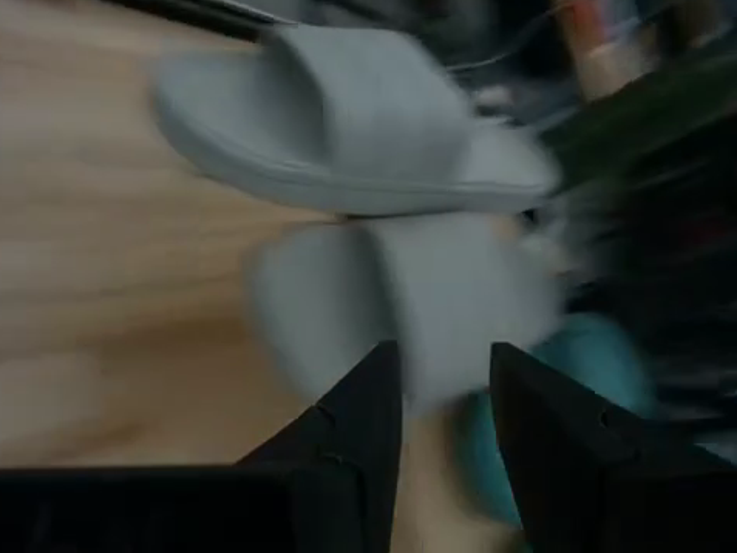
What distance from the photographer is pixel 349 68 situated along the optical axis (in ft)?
0.820

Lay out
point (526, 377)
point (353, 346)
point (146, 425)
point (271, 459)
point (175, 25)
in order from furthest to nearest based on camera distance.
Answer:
point (175, 25) → point (146, 425) → point (353, 346) → point (526, 377) → point (271, 459)

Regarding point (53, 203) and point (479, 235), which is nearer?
point (479, 235)

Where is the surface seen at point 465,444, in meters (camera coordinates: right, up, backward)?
(0.058, -0.099, -0.292)

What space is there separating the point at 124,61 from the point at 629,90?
1.342 ft

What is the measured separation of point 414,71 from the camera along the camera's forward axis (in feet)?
0.908

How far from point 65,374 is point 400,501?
8.34 inches

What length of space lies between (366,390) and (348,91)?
0.197 metres

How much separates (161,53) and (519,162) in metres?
0.303

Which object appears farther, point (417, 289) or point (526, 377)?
point (417, 289)

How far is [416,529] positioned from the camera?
0.858ft

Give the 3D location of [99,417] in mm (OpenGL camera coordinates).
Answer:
(-164, -86, -313)

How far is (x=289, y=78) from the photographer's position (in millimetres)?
252

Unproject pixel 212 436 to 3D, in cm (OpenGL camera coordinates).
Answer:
(-10.8, -11.2, -35.4)

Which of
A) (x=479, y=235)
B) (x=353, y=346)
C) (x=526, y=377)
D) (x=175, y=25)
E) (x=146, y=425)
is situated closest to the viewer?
(x=526, y=377)

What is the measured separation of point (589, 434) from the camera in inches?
2.47

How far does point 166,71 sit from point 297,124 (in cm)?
6.0

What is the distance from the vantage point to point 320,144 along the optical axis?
0.820 feet

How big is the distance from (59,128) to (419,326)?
288mm

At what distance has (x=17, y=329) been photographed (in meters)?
0.299

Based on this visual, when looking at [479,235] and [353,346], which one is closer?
[353,346]

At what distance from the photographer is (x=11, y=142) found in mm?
326

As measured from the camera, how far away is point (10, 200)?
0.317m
